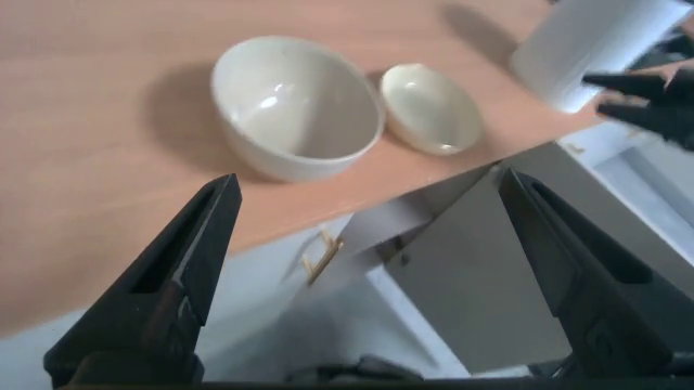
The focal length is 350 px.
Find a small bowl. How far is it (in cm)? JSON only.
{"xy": [435, 118], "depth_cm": 44.2}
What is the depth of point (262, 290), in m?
0.521
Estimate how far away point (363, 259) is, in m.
1.046
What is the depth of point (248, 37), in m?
0.411
